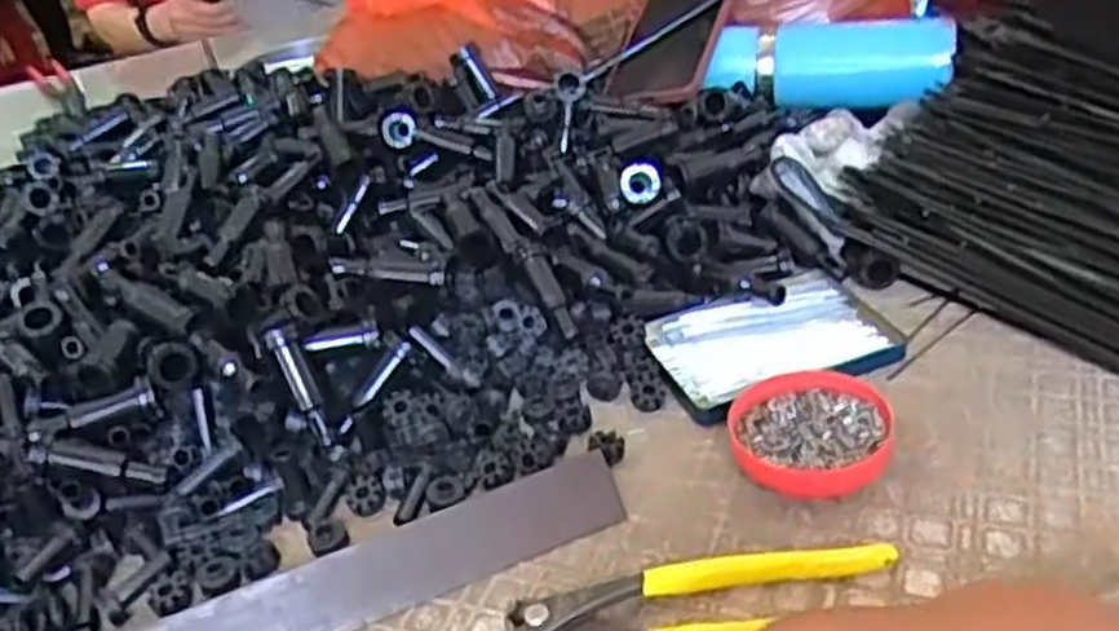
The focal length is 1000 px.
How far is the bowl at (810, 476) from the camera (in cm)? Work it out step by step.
Edge pixels: (728, 434), (894, 434)
Actual span ≈ 8.1 cm
Apparent span = 894 − 728 = 166 px
Distance = focal length × actual span ÷ apparent span = 1000 × 8.1 ÷ 166 = 48.8 cm
